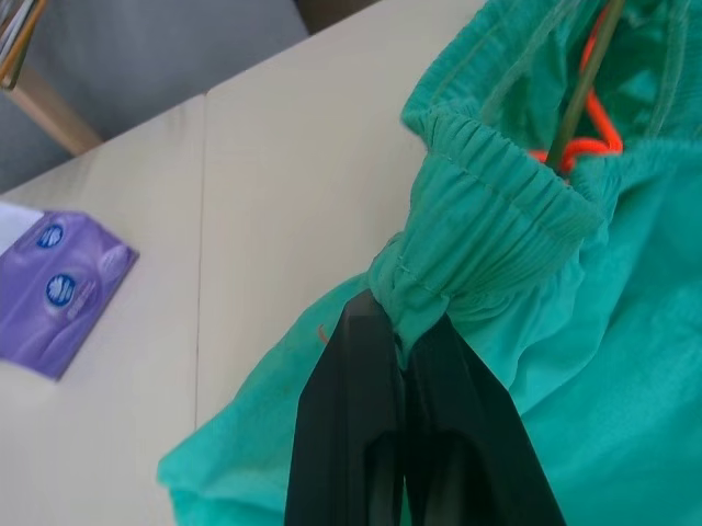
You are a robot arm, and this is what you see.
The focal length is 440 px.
what depth is the surface at column 52, row 272 at
A. 31.0 centimetres
B. 45.0 centimetres
=> A
what depth is the surface at column 520, row 44 at
A. 3.4 centimetres
B. 6.1 centimetres
C. 20.4 centimetres
D. 11.2 centimetres
=> D
what depth is the surface at column 505, row 191 at
A. 26.3 centimetres
B. 51.6 centimetres
C. 6.8 centimetres
D. 13.4 centimetres
=> C
what depth is the surface at column 461, row 79 at
A. 10.6 centimetres
B. 5.1 centimetres
=> A
what depth is the surface at column 494, row 384 at
A. 4.6 centimetres
B. 6.5 centimetres
C. 9.3 centimetres
D. 13.2 centimetres
=> B
